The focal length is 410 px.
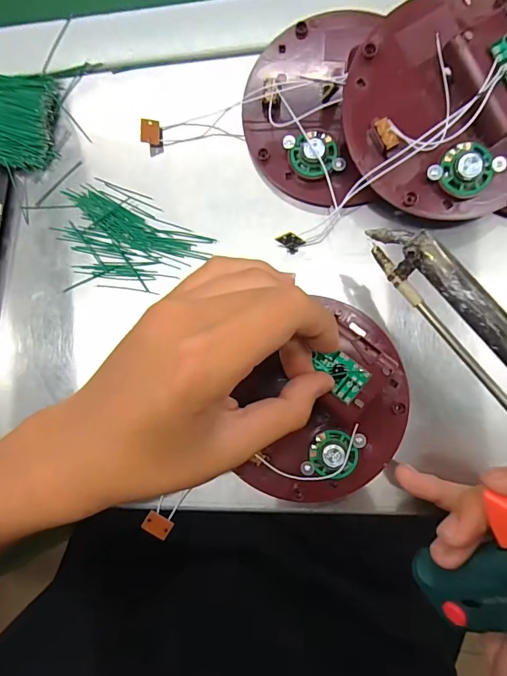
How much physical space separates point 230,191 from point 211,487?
0.194m

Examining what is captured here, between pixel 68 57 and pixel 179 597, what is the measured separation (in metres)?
0.402

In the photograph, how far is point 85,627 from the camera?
0.257m

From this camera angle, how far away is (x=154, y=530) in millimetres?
259

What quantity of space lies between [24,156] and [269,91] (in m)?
0.173

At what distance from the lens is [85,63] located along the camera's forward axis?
28.6 cm

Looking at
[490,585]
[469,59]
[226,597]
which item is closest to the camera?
[490,585]

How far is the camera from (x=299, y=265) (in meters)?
0.281

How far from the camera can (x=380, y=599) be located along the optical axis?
33.4 cm

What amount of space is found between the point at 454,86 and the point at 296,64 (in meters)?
0.097

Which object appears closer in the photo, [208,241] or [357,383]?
[357,383]

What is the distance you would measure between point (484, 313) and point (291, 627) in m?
0.305

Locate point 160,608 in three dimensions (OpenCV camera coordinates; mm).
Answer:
(-68, 197, 297)

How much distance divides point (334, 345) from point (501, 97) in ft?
0.517

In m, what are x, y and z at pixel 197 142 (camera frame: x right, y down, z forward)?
(-0.038, -0.132, 0.276)

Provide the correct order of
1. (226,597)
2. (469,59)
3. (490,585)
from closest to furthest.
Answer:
(490,585), (469,59), (226,597)

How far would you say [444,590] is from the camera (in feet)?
0.690

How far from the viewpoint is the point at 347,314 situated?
9.88 inches

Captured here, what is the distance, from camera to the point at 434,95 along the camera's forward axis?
22.9 cm

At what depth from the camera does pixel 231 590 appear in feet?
1.075

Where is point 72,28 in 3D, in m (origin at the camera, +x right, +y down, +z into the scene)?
(-0.128, -0.219, 0.289)

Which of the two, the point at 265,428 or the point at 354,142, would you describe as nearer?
the point at 265,428

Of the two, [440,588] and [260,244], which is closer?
[440,588]
